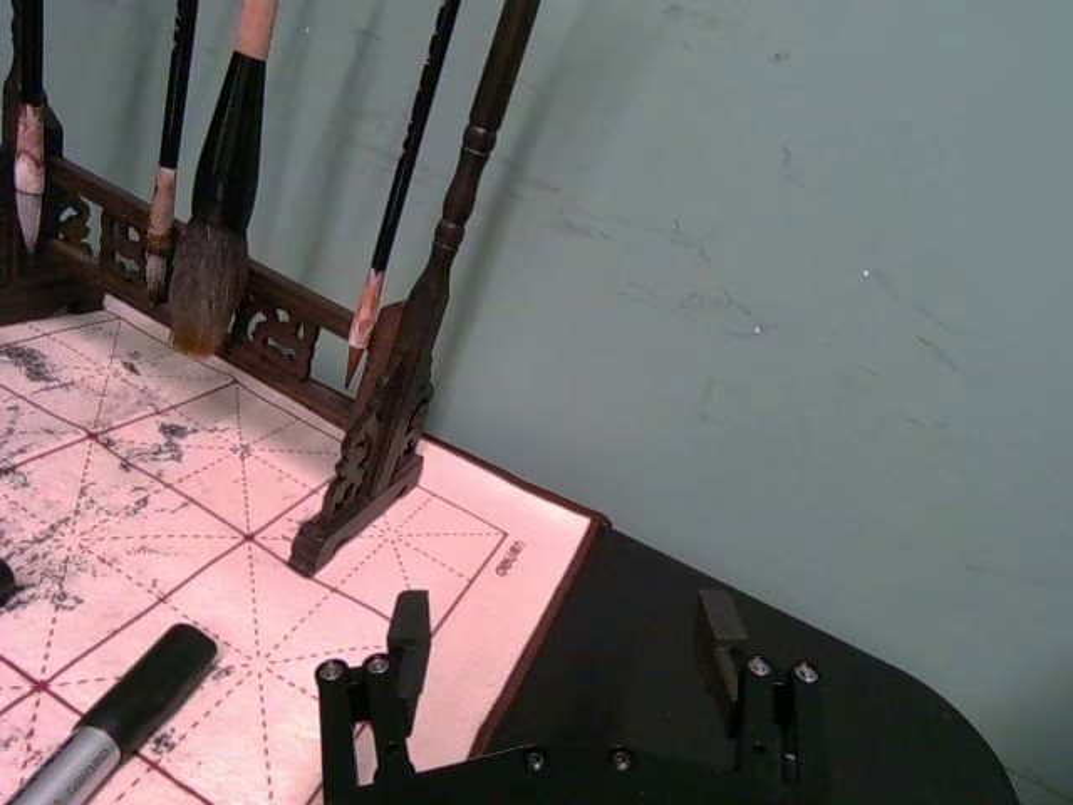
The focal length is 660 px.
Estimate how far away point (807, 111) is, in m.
0.341
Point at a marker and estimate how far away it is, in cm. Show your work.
Pixel: (161, 680)
Opposite edges: (93, 706), (136, 748)
Size in the image = √((136 − 93)² + (748 − 706)²) = 60 px
True size ≈ 2.0 cm
Distance = focal length × true size ÷ size in the image = 660 × 2.0 ÷ 60 = 22.0 cm
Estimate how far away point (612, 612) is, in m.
0.360
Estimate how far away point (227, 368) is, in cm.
43.9
